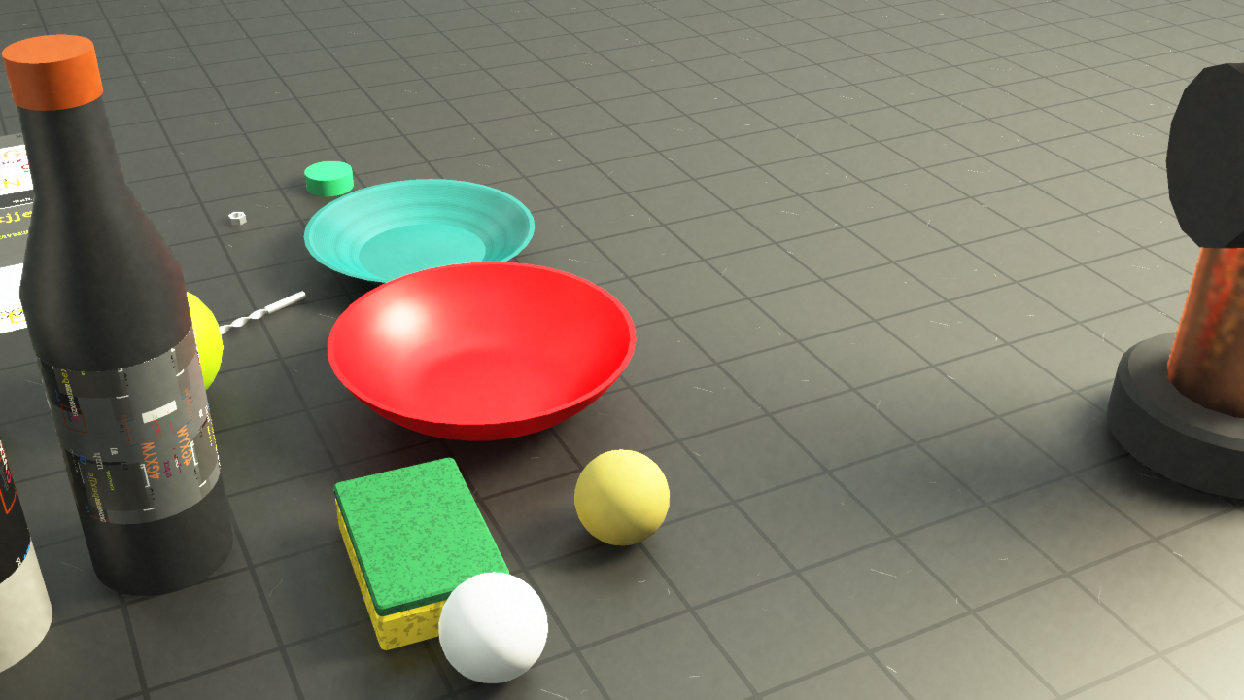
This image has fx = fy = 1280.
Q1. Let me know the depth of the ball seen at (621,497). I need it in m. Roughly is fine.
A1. 0.55

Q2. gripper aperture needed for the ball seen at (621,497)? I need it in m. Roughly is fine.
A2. 0.04

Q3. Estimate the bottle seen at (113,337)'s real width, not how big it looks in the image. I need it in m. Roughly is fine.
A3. 0.06

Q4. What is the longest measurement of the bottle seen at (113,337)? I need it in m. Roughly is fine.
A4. 0.23

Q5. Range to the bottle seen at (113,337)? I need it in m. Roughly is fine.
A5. 0.48

